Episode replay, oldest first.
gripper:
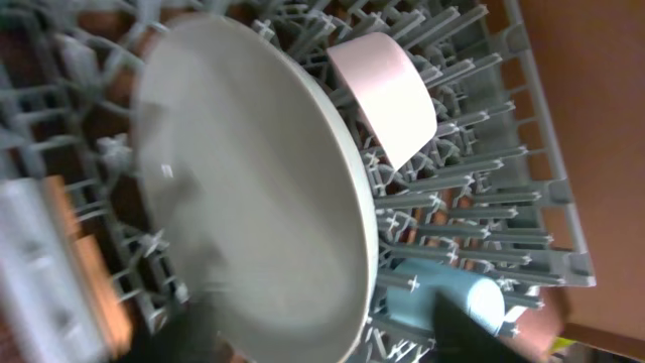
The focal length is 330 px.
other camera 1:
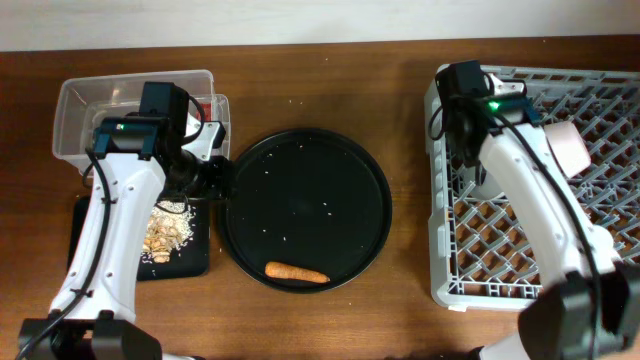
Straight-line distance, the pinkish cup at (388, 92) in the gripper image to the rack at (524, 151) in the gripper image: 22.2 centimetres.
